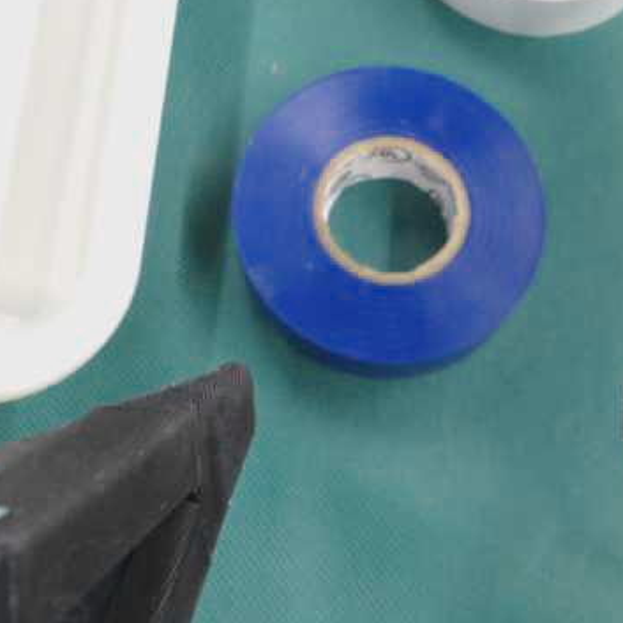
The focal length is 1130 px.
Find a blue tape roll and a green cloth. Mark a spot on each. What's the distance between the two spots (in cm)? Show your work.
Blue tape roll: pixel (359, 126), depth ≈ 27.0 cm
Green cloth: pixel (445, 555), depth ≈ 26.6 cm
Difference across the image ≈ 10.4 cm
Depth difference = 27.0 - 26.6 = 0.4 cm
Distance = √(difference across the image² + depth difference²) = √(10.4² + 0.4²) = 10.4 cm
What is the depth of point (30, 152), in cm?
27.5
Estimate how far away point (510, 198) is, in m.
0.270
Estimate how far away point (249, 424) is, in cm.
16.6
